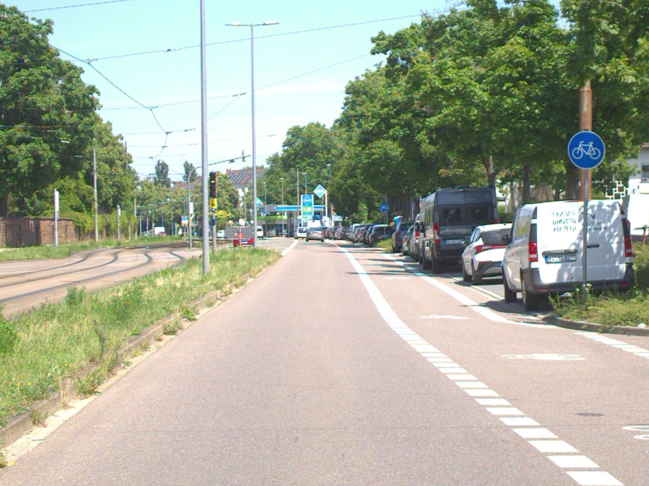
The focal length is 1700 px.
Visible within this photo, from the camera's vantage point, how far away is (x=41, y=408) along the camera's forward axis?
40.9ft

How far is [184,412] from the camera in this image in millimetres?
13484

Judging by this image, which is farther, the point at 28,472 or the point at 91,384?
the point at 91,384

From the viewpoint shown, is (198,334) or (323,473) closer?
(323,473)

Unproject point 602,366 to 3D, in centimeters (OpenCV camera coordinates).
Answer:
(292, 130, 1791)

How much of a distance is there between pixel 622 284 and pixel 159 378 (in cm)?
1454

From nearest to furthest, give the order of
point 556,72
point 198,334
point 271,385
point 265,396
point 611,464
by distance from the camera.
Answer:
point 611,464 → point 265,396 → point 271,385 → point 198,334 → point 556,72

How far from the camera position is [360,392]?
15310 millimetres

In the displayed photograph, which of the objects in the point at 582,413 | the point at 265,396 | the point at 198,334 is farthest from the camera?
the point at 198,334

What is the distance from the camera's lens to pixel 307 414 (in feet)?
44.4

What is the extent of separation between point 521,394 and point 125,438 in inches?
176

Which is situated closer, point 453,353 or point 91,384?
point 91,384

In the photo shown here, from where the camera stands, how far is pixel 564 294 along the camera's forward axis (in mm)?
30057

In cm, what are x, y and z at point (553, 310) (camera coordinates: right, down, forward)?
(395, 115, 2936)

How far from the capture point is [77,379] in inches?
586

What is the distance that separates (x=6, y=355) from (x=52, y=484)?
6.64 meters

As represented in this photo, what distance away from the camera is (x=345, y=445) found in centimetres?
1172

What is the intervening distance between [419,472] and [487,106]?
46703mm

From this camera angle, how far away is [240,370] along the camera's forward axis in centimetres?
1717

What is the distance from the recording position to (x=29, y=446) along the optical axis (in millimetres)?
11516

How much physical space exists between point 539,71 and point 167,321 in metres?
25.8

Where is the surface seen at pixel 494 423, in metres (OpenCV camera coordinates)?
(1.30, 1.37, 13.03)

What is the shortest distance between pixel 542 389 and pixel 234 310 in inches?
512
